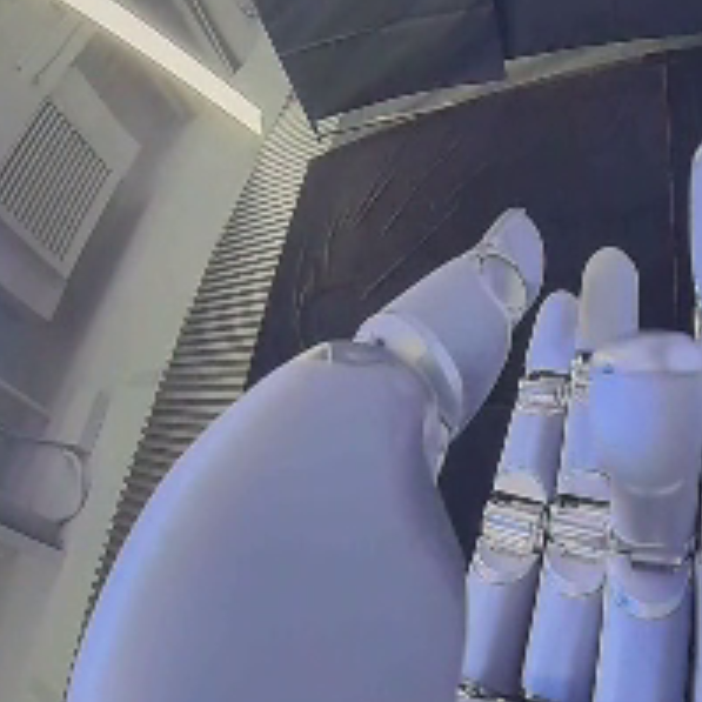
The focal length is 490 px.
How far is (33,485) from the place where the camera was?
5.404 feet

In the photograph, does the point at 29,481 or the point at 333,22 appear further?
the point at 29,481

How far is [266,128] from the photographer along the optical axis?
6.813 ft

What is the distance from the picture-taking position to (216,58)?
2.290m

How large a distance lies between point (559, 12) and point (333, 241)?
2.745ft

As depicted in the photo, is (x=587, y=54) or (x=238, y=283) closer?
(x=587, y=54)

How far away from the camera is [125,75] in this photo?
190.5 cm

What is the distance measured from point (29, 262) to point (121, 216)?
1.407ft

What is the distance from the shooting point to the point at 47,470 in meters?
1.680

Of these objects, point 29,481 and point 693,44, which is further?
point 29,481

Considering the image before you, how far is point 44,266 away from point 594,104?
76.73 inches

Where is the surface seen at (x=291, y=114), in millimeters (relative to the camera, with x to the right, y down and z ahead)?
(-270, -811, 1989)

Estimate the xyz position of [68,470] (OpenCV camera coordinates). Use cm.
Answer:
(-111.1, 34.1, 169.2)

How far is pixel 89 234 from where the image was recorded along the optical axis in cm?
186.3

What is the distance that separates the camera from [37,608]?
1.437 metres

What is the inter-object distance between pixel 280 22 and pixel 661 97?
3.496 ft

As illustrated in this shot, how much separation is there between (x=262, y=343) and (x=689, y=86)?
1.300 m

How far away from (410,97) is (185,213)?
1056mm

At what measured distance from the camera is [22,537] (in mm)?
1471

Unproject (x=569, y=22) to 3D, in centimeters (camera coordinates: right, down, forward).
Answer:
(58.8, -76.8, 116.6)

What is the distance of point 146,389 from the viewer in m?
1.788
